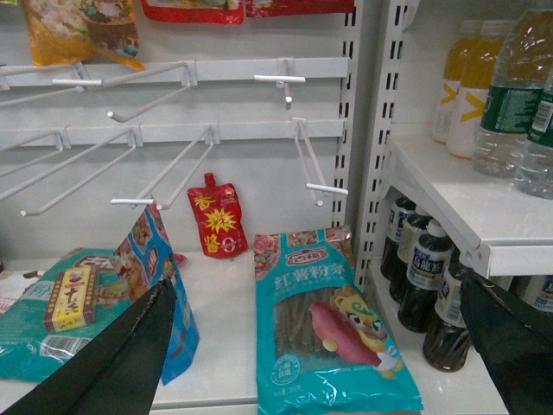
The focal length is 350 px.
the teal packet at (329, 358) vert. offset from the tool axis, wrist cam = 325 mm down
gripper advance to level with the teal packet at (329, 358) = 225 mm
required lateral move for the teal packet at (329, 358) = right
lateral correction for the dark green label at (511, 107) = right
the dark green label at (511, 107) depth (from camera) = 421 mm
